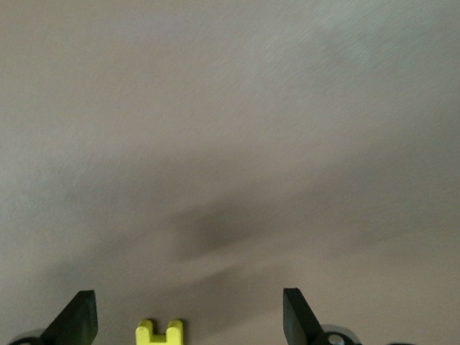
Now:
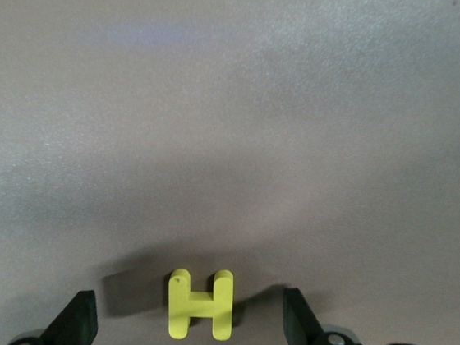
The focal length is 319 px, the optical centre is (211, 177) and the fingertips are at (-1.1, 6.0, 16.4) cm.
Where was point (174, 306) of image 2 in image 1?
out of view
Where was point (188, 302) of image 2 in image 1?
[149, 344]
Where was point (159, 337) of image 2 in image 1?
out of view
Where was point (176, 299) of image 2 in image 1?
[141, 342]
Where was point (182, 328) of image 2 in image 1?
out of view
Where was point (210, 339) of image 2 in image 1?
out of view
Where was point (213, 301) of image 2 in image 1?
[167, 343]
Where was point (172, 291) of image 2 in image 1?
[138, 336]
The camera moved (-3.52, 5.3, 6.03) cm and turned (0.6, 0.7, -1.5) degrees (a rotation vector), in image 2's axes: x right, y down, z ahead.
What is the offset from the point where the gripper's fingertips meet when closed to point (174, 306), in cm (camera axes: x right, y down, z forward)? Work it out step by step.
Same point in image 1: out of view, so can't triangulate
Estimated depth ≈ 14.5 cm
Right of the camera = (x - centre x) · depth / focal length = (174 - 211) · 14.5 / 319 = -1.7 cm
Down from the camera = (y - centre y) · depth / focal length = (306 - 177) · 14.5 / 319 = 5.9 cm
Offset = (right, down, depth) - fingertips = (-1.7, 5.9, 14.5) - (-1.1, 6.0, 16.4) = (-0.6, -0.1, -1.9) cm
Between the fingers? yes
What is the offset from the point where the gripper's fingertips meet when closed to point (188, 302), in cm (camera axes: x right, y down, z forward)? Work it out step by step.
Same point in image 1: (149, 344)
Lens distortion: small
Corrected for the turn = (149, 344) rotated by (-0.6, -0.7, 1.5) degrees = (140, 347)
Parallax in x = 140 - 188 = -48 px
Pixels from centre = 140 - 211 = -71 px
Depth = (focal length · move right - pixels from centre · move ahead) / parallax = (319 · (-3.52) - (-71) · 6.03) / (-48) = (-1122.88 - (-428.13)) / (-48) = -694.75 / (-48) = 14.5 cm
Right of the camera = (x - centre x) · depth / focal length = (188 - 211) · 14.5 / 319 = -1.0 cm
Down from the camera = (y - centre y) · depth / focal length = (302 - 177) · 14.5 / 319 = 5.7 cm
Offset = (right, down, depth) - fingertips = (-1.0, 5.7, 14.5) - (-1.1, 6.0, 16.4) = (0.1, -0.3, -1.9) cm
Between the fingers? yes
